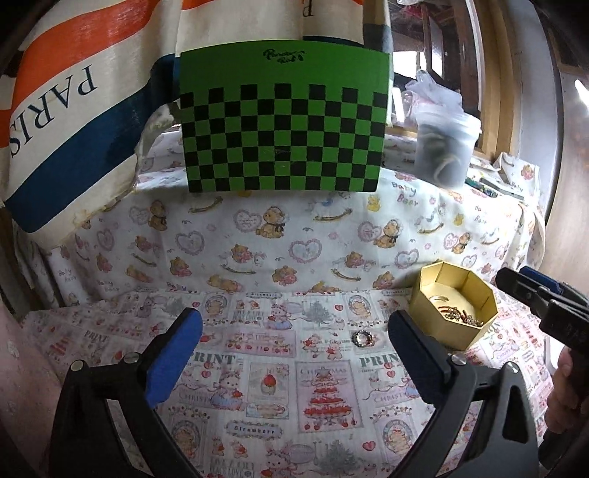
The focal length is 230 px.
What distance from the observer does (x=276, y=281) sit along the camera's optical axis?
27.0 centimetres

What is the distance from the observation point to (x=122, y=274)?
25.4 centimetres

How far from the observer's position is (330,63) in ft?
0.423

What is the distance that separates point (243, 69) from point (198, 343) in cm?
25.2

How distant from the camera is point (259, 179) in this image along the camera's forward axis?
0.184 m

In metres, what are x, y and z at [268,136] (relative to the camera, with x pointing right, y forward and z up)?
(-0.019, 0.163, 0.086)

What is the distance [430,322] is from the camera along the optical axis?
0.206 meters

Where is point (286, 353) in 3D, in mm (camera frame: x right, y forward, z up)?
(-6, 202, -105)

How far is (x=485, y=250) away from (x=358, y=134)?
11.13 inches

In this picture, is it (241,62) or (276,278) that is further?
(276,278)

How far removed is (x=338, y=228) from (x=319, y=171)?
0.244ft

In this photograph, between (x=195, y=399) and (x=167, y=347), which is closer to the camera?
(x=167, y=347)

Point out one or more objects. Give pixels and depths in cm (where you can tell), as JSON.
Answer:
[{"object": "printed cloth", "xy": [258, 405], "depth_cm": 15.2}, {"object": "beaded ring", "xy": [362, 337]}]

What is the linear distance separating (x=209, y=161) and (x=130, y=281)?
0.227 metres

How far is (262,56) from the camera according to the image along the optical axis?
0.124 metres

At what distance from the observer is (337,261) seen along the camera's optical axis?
26.2 cm

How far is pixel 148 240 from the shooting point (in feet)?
0.764

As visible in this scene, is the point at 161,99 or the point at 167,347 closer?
the point at 167,347
